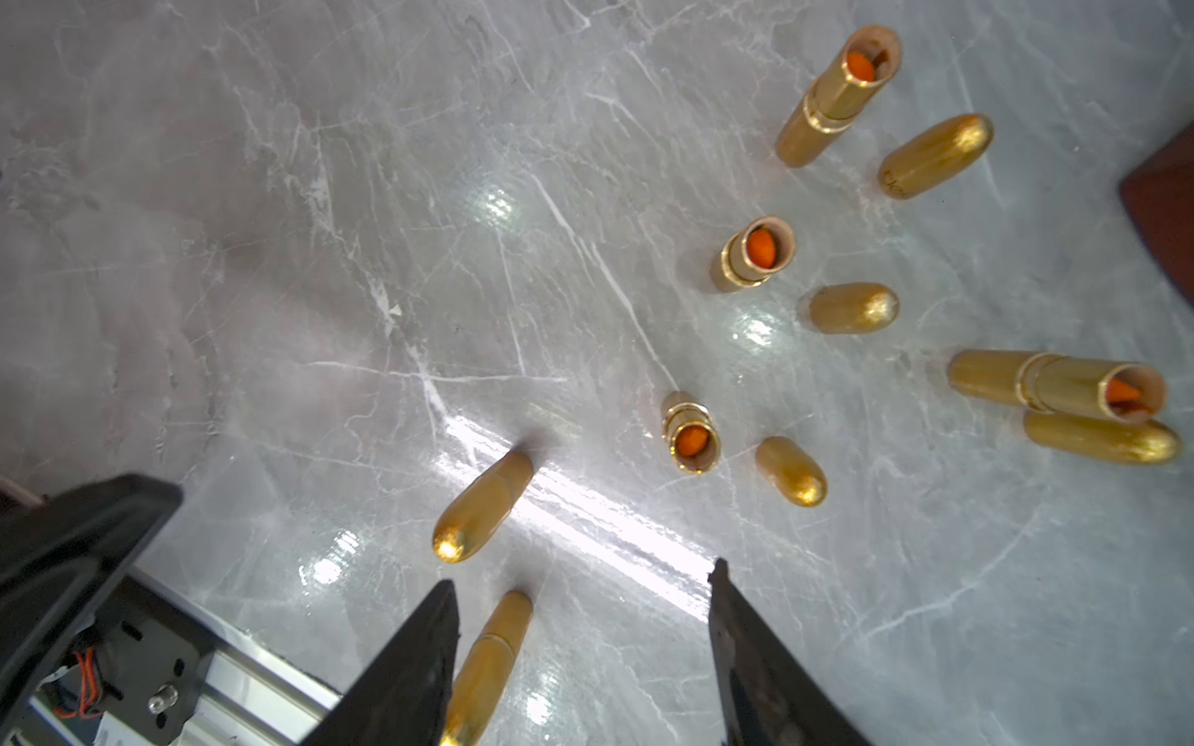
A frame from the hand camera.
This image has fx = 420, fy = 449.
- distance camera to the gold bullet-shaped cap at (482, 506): 15.3 cm.
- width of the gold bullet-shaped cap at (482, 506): 1.8 cm.
